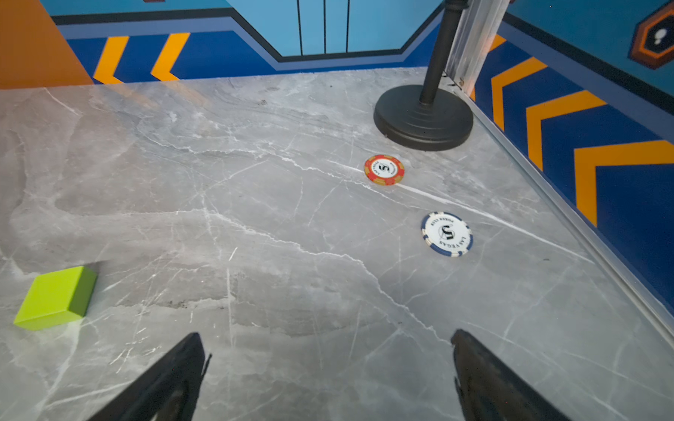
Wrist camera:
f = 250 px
A string stretched from the point at (511,84) to the point at (279,281) would measure 397 millimeters.
A string stretched from the point at (340,27) to the point at (178,381) would measure 436 millimeters.
A string stretched from the point at (606,23) to the point at (309,145) would measure 306 millimeters.
Comparing the point at (606,23) with the point at (340,27), the object at greater depth is the point at (340,27).
Compared with the point at (309,145), the point at (511,84) is farther from the lens by 73 millimeters.
